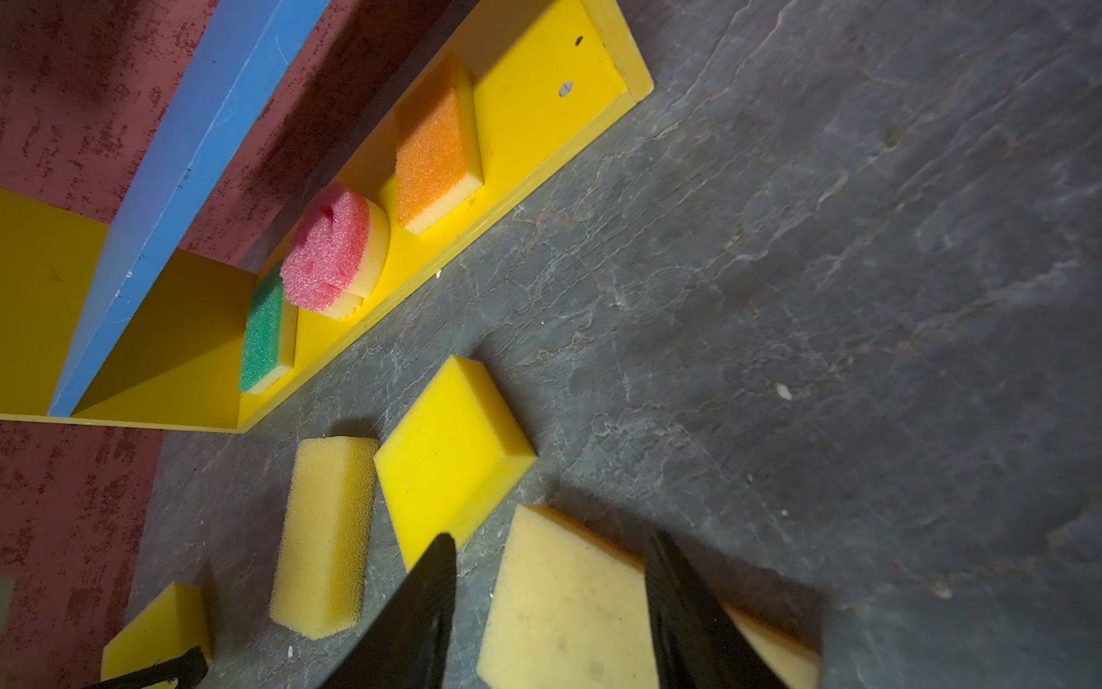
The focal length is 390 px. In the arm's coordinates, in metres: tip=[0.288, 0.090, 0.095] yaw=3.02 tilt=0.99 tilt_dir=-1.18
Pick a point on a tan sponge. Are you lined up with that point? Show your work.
Tan sponge: at (567, 609)
Going straight down, the gripper lands at: (662, 525)
Offset right in the picture ≈ -0.033 m
Offset up in the picture ≈ -0.028 m
Picture right, in the arm's axes = (cos(yaw), sin(yaw)) = (cos(3.02), sin(3.02)) = (-0.993, 0.121)
Picture up, in the arm's axes = (-sin(yaw), cos(yaw)) = (-0.121, -0.993)
Move = offset right × picture right + offset up × picture up = -0.033 × (-0.993, 0.121) + (-0.028) × (-0.121, -0.993) = (0.036, 0.024) m
Target = tip + move = (0.288, 0.090) + (0.036, 0.024) = (0.324, 0.114) m
Distance to move = √(0.036² + 0.024²) = 0.043 m
Lined up (within 0.02 m)? 0.043 ≥ 0.02, so no
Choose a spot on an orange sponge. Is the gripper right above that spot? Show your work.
Orange sponge: at (435, 150)
Going straight down, the gripper lands at: (662, 525)
Offset right in the picture ≈ -0.123 m
Offset up in the picture ≈ 0.224 m
Picture right, in the arm's axes = (cos(yaw), sin(yaw)) = (cos(3.02), sin(3.02)) = (-0.993, 0.121)
Picture up, in the arm's axes = (-sin(yaw), cos(yaw)) = (-0.121, -0.993)
Move = offset right × picture right + offset up × picture up = -0.123 × (-0.993, 0.121) + 0.224 × (-0.121, -0.993) = (0.095, -0.237) m
Target = tip + move = (0.288, 0.090) + (0.095, -0.237) = (0.383, -0.147) m
Distance to move = √(0.095² + (-0.237)²) = 0.255 m
Lined up (within 0.02 m)? 0.255 ≥ 0.02, so no
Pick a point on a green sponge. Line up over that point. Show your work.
Green sponge: at (266, 333)
Going straight down, the gripper lands at: (662, 525)
Offset right in the picture ≈ -0.361 m
Offset up in the picture ≈ 0.146 m
Picture right, in the arm's axes = (cos(yaw), sin(yaw)) = (cos(3.02), sin(3.02)) = (-0.993, 0.121)
Picture up, in the arm's axes = (-sin(yaw), cos(yaw)) = (-0.121, -0.993)
Move = offset right × picture right + offset up × picture up = -0.361 × (-0.993, 0.121) + 0.146 × (-0.121, -0.993) = (0.341, -0.189) m
Target = tip + move = (0.288, 0.090) + (0.341, -0.189) = (0.629, -0.099) m
Distance to move = √(0.341² + (-0.189)²) = 0.390 m
Lined up to begin with (within 0.02 m)? 0.390 ≥ 0.02, so no
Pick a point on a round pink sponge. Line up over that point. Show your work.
Round pink sponge: at (328, 250)
Going straight down, the gripper lands at: (662, 525)
Offset right in the picture ≈ -0.220 m
Offset up in the picture ≈ 0.174 m
Picture right, in the arm's axes = (cos(yaw), sin(yaw)) = (cos(3.02), sin(3.02)) = (-0.993, 0.121)
Picture up, in the arm's axes = (-sin(yaw), cos(yaw)) = (-0.121, -0.993)
Move = offset right × picture right + offset up × picture up = -0.220 × (-0.993, 0.121) + 0.174 × (-0.121, -0.993) = (0.197, -0.199) m
Target = tip + move = (0.288, 0.090) + (0.197, -0.199) = (0.485, -0.109) m
Distance to move = √(0.197² + (-0.199)²) = 0.280 m
Lined up to begin with (within 0.02 m)? 0.280 ≥ 0.02, so no
